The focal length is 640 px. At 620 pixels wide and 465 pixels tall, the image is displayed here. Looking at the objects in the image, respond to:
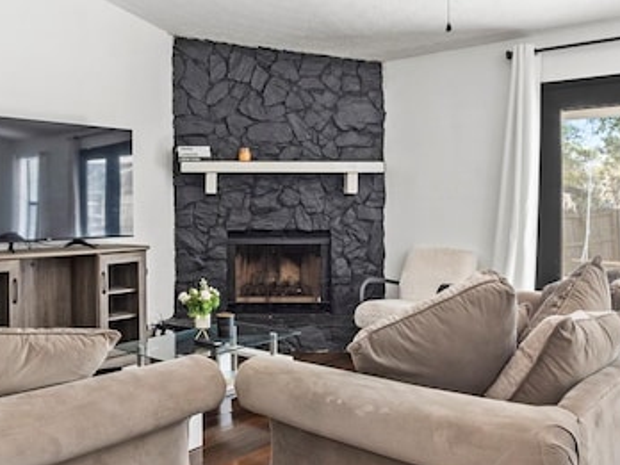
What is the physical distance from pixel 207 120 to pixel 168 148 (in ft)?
1.37

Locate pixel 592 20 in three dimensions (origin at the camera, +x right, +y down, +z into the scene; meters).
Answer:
(1.93, -1.48, 4.74)

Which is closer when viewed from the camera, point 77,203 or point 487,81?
point 77,203

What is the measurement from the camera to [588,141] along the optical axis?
16.2ft

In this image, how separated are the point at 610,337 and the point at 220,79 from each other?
4.15m

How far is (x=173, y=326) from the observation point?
4992mm

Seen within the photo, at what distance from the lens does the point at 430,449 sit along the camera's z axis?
64.3 inches

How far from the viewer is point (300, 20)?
15.8ft

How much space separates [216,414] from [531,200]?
286 centimetres

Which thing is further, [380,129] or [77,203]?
[380,129]

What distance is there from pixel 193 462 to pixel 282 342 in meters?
2.00

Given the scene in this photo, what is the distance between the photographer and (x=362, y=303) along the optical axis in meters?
5.11

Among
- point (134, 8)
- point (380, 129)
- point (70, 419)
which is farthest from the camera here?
point (380, 129)

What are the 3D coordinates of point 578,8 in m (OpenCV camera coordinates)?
(1.74, -1.49, 4.49)

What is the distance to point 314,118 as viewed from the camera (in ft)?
18.5

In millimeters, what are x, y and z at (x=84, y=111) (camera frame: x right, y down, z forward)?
(-1716, -922, 4647)

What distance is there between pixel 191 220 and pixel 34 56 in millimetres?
1846

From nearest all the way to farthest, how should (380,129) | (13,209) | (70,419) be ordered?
(70,419)
(13,209)
(380,129)

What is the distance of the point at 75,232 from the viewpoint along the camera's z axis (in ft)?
14.2

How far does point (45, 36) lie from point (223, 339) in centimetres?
258

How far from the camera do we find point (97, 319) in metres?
4.37

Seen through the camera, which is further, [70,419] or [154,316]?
[154,316]

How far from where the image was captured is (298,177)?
18.3 feet
